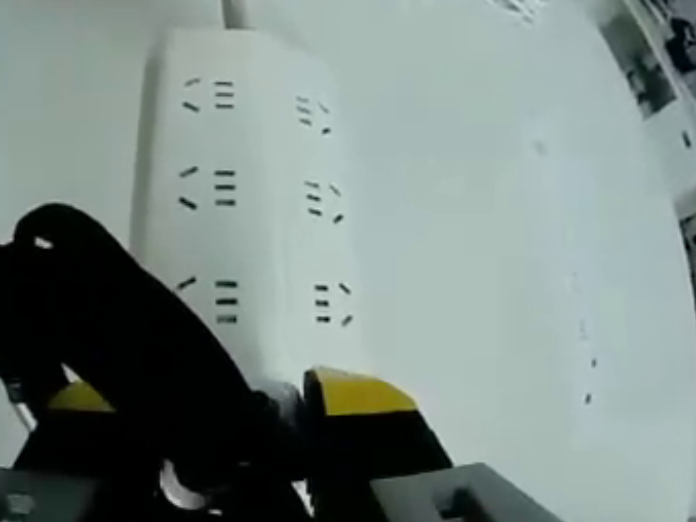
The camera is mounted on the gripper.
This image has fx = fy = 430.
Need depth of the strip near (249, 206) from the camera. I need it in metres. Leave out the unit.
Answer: 0.16
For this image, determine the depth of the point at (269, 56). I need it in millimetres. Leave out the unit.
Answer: 189
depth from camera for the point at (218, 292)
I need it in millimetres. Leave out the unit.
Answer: 151
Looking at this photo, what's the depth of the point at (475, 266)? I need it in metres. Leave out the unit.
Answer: 0.27
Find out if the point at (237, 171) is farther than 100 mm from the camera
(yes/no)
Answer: yes
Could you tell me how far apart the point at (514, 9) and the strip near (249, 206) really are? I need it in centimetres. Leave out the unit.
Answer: 46
